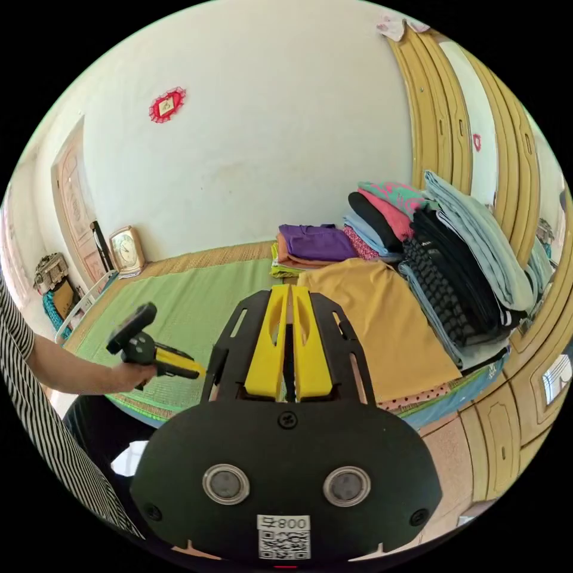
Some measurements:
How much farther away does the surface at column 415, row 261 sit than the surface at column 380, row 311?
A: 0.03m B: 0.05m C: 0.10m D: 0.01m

C

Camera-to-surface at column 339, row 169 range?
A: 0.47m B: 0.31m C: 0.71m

C

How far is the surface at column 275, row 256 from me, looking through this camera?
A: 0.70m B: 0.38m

A

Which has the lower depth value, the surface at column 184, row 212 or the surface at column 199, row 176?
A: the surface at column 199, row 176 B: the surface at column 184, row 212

A

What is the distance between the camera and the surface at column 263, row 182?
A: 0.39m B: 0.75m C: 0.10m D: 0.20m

B

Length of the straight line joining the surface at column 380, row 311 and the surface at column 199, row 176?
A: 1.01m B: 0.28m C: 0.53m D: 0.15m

A

